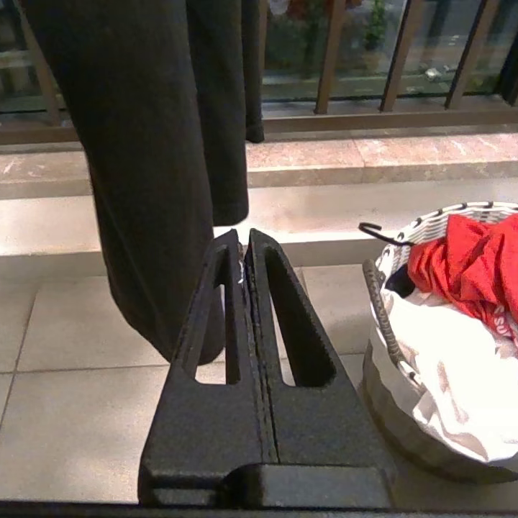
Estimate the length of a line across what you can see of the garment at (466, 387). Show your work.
Physical span ≈ 19.9 cm
Edges: (445, 300), (485, 461)
Span in the image = √((485 − 445)² + (461 − 300)²) = 166 px
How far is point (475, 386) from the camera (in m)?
0.533
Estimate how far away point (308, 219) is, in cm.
105.2
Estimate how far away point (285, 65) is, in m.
0.920
